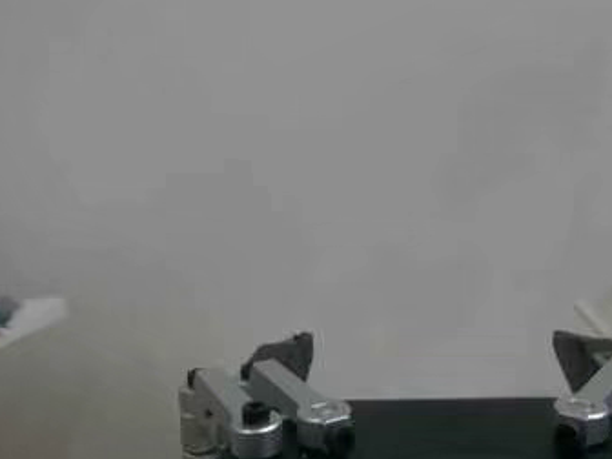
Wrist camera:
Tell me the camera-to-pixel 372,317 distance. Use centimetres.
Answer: The depth is 69.4 centimeters.
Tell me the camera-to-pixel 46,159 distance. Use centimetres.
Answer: The depth is 73.9 centimeters.
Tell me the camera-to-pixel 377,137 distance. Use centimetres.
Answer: The depth is 65.4 centimeters.
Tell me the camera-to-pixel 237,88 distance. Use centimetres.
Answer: The depth is 67.7 centimeters.
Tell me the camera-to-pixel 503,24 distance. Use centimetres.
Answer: The depth is 60.5 centimeters.
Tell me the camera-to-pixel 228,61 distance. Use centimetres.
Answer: The depth is 67.4 centimeters.
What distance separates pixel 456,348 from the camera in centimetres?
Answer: 68.1 centimeters or so.
